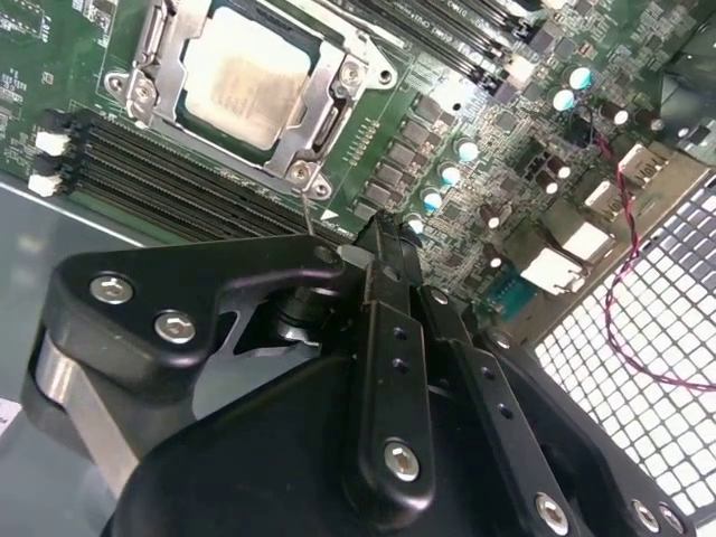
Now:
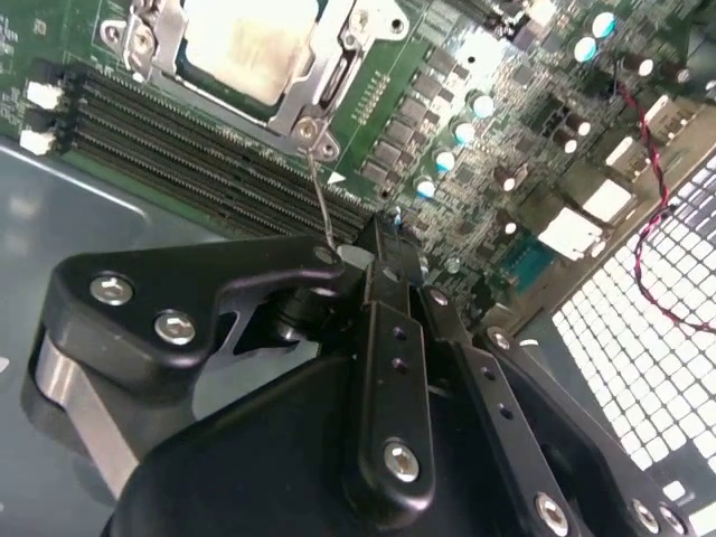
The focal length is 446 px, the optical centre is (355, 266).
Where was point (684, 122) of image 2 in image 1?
[658, 167]
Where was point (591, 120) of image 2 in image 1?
[571, 162]
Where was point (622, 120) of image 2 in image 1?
[601, 162]
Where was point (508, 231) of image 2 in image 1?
[493, 264]
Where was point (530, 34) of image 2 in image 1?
[511, 87]
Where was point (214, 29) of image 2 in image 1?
[212, 82]
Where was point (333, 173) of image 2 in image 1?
[326, 211]
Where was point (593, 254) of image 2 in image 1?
[573, 290]
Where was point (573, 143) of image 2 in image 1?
[554, 186]
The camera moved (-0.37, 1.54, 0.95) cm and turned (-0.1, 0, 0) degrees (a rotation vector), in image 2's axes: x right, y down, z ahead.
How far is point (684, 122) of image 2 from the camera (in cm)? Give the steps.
Same point in image 1: (658, 167)
Lens distortion: small
Corrected for the turn = (658, 167) rotated by (0.1, 0, 0) degrees = (658, 166)
Parallax in y = 166 - 122 = 44 px
Pixels from centre = 166 - 266 = -100 px
Depth = (focal length · move down - pixels from centre · move ahead) / parallax = (446 · 1.54 - (-100) · 0.95) / 44 = (686.84 - (-95)) / 44 = 781.84 / 44 = 17.8 cm
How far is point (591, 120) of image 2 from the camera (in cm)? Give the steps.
Same point in image 1: (571, 162)
Lens distortion: small
Corrected for the turn = (571, 162) rotated by (0.1, 0, 0) degrees = (571, 161)
Parallax in y = 161 - 120 = 41 px
Pixels from centre = 161 - 266 = -105 px
Depth = (focal length · move down - pixels from centre · move ahead) / parallax = (446 · 1.54 - (-105) · 0.95) / 41 = (686.84 - (-99.75)) / 41 = 786.59 / 41 = 19.2 cm
